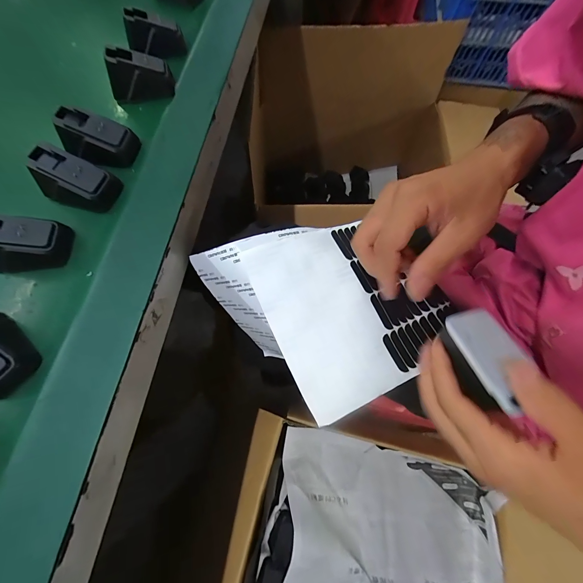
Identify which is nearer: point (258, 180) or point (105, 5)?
point (105, 5)

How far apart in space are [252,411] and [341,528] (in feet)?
1.169

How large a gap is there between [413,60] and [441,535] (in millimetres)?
1372

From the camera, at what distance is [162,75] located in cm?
33.2

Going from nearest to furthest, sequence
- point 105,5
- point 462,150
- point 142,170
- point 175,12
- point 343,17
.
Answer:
point 142,170 < point 175,12 < point 105,5 < point 462,150 < point 343,17

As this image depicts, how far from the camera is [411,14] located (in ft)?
3.872

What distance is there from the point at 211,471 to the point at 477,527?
0.545 m

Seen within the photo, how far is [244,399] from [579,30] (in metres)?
0.815

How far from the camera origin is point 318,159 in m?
1.074

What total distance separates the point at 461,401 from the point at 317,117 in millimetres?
1011

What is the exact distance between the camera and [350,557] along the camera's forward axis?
0.440m

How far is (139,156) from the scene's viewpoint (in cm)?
30.3

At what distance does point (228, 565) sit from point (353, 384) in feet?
1.280

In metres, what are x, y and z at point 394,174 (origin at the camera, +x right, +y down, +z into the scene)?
(0.364, -0.411, 1.007)

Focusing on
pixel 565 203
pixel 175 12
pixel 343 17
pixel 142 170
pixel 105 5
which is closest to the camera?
pixel 565 203

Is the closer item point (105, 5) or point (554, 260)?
point (554, 260)

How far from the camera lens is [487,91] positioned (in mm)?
797

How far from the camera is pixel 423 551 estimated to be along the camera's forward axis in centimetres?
46.1

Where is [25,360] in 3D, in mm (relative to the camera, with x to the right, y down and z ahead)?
(-208, 54, 224)

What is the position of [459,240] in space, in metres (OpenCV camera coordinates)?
(0.121, -0.037, 0.206)

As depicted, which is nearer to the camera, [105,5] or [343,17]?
[105,5]

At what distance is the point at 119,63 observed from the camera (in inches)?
12.35

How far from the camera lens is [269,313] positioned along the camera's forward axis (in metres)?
0.253
